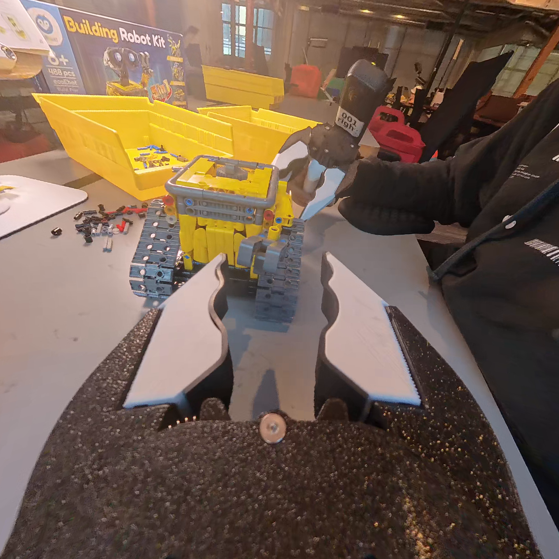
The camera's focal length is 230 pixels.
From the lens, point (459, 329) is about 26.2 centimeters away.
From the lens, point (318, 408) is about 18.0 centimeters away.
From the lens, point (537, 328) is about 18.1 centimeters away.
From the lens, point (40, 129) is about 173.1 centimeters away.
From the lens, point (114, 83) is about 51.6 centimeters away.
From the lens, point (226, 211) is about 18.9 centimeters away.
